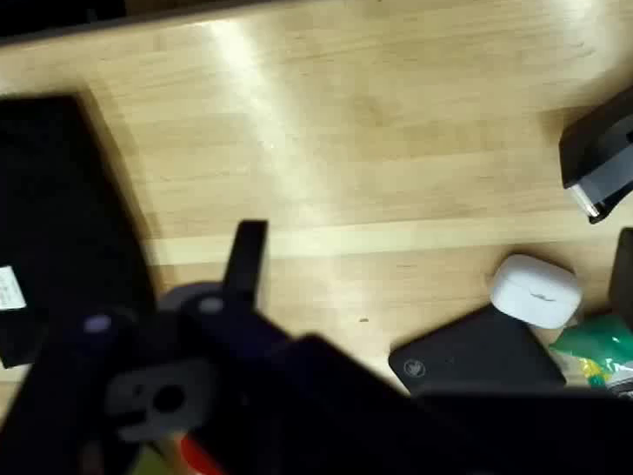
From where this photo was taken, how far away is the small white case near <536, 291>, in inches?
Depth: 18.5 in.
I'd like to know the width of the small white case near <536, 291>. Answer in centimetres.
About 6.6 cm across.
